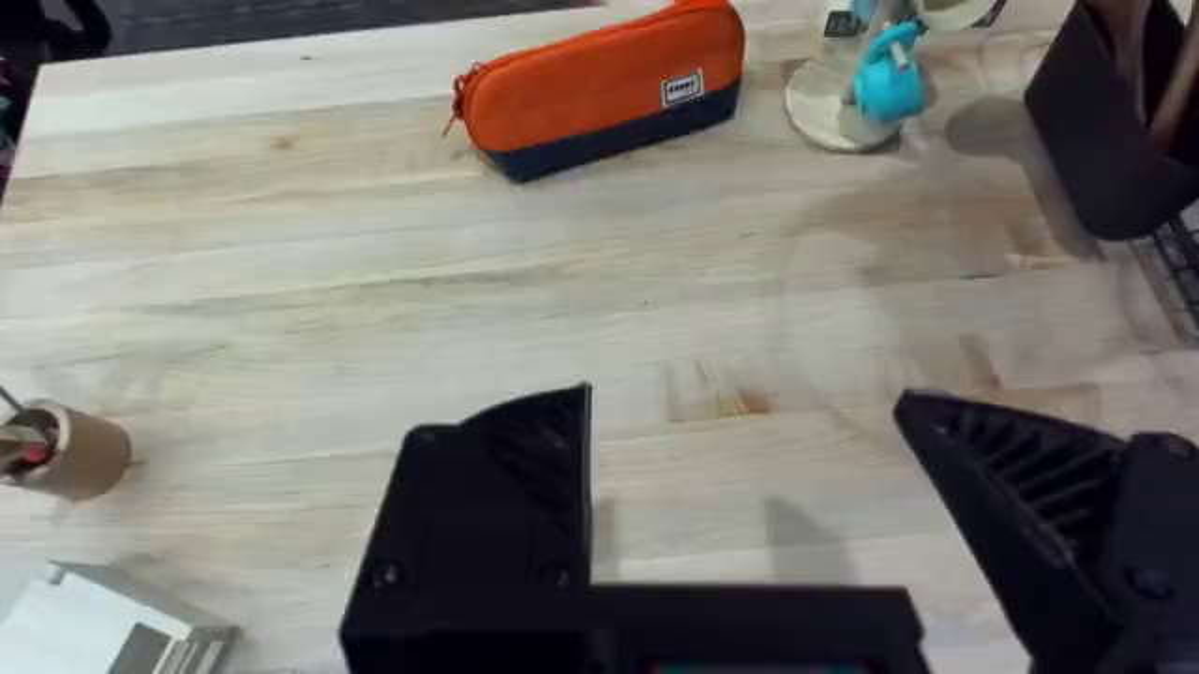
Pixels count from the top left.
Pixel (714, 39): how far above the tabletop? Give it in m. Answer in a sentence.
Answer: It's 0.072 m up.
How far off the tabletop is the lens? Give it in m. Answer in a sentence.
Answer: The camera is at 0.481 m.
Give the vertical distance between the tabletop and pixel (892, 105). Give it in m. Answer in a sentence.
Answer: Its height is 0.069 m.
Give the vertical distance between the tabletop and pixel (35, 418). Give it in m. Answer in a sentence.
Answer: Its height is 0.059 m.
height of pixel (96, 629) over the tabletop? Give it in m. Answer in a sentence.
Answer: It's 0.054 m up.
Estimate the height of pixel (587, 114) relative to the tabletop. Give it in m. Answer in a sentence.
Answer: Its height is 0.049 m.
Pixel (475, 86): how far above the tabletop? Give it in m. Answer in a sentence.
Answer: Its height is 0.083 m.
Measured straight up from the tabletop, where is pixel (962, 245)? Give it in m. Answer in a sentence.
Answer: It's 0.000 m up.
